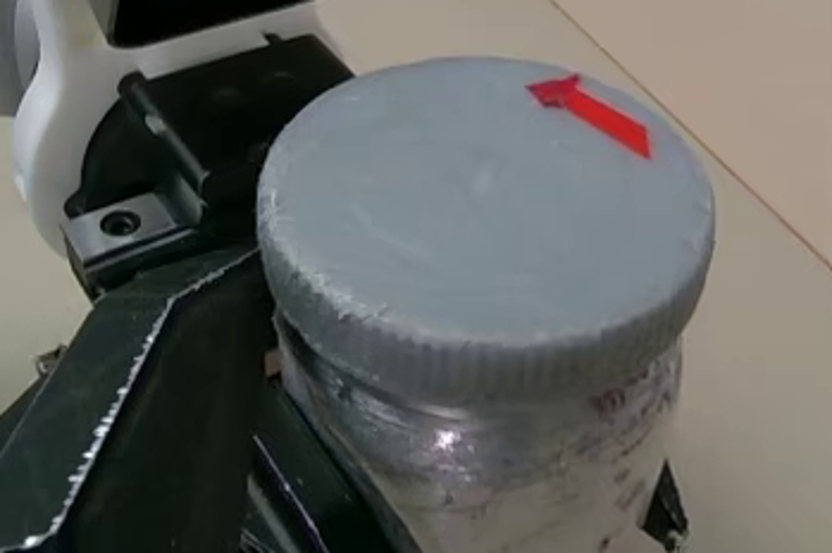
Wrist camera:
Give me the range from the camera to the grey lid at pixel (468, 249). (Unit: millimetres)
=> Around 87 mm.
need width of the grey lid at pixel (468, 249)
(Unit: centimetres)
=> Somewhere near 4.3 cm.
